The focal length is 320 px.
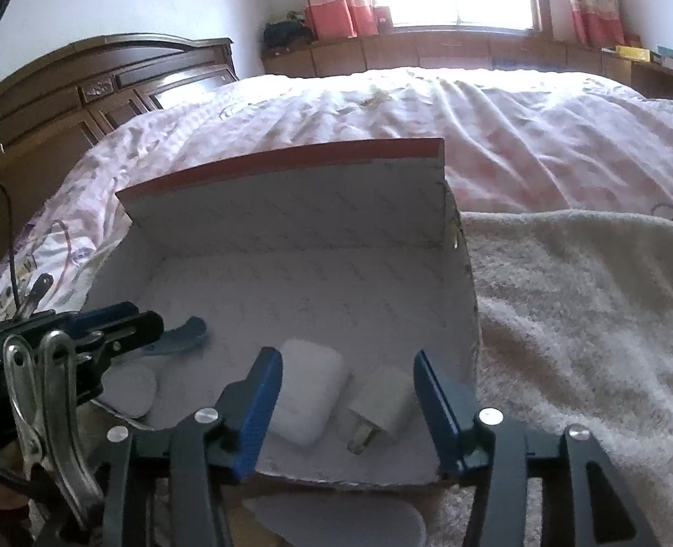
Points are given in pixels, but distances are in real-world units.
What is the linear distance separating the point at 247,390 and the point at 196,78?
1795mm

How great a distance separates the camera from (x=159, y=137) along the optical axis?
25.57 inches

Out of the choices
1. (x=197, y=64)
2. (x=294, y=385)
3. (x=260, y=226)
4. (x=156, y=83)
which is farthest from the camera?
(x=197, y=64)

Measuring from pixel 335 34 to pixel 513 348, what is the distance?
99.06 inches

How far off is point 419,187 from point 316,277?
9.8cm

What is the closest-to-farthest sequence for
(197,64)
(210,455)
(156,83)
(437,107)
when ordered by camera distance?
1. (210,455)
2. (437,107)
3. (156,83)
4. (197,64)

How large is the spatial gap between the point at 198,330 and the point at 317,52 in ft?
7.76

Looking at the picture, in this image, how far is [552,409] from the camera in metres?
0.13

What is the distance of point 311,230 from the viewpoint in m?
0.23

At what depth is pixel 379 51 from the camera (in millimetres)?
1795

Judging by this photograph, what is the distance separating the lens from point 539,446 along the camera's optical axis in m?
0.06

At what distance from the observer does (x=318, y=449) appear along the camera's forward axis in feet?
0.48

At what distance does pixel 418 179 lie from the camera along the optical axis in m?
0.18

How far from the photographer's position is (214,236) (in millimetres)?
257

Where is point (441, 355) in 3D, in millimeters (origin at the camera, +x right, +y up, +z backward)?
(60, -47, -168)

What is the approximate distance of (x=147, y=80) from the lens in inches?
41.14

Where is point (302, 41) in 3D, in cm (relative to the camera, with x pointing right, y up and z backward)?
(-26.6, 173.3, -186.3)

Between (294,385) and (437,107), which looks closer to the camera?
(294,385)

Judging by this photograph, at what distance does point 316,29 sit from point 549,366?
8.481 ft

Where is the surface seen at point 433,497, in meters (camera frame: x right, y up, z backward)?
(0.047, -0.109, -0.119)

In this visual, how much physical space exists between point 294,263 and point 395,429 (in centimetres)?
15.2

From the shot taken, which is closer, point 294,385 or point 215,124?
point 294,385

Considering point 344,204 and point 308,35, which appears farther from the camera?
point 308,35
